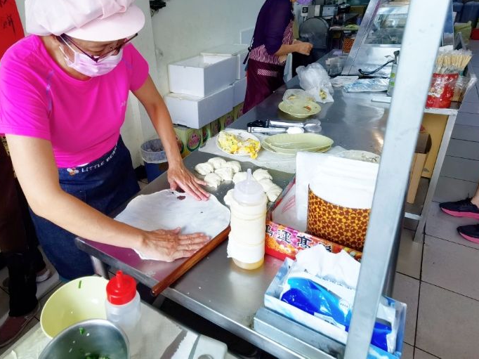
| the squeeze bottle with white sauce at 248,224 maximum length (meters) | 0.210 |
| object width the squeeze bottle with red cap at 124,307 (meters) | 0.064 |
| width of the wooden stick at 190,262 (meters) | 0.022 |
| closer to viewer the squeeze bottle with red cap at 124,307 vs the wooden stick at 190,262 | squeeze bottle with red cap |
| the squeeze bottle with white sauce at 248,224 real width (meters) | 0.072 |
